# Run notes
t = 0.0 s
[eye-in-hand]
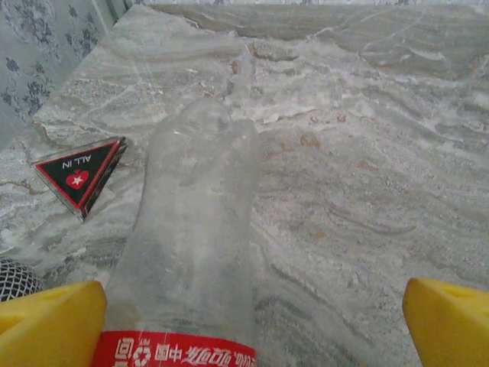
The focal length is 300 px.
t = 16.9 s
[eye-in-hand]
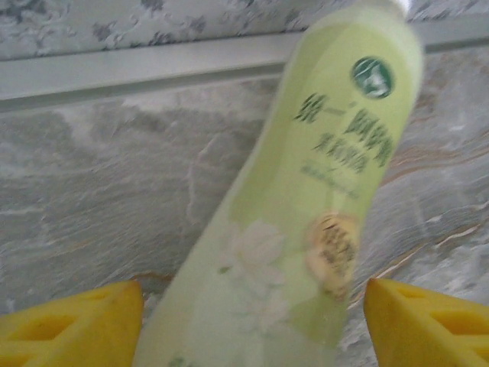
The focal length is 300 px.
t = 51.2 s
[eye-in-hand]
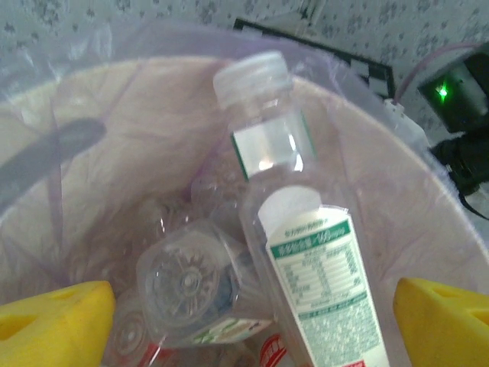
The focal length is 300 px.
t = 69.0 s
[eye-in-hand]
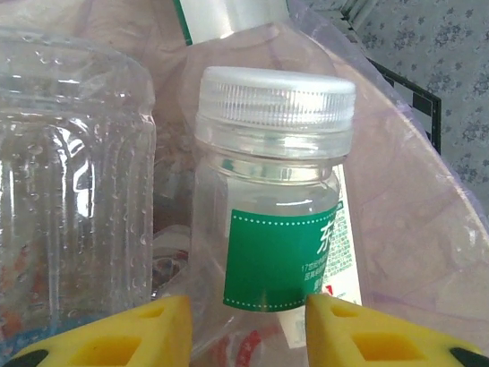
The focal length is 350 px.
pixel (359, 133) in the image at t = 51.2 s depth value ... 7.1 in.
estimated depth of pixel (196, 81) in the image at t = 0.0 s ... 10.5 in.
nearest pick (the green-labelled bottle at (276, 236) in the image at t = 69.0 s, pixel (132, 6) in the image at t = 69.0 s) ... The green-labelled bottle at (276, 236) in the image at t = 69.0 s.
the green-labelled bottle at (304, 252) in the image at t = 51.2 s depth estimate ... 5.7 in.
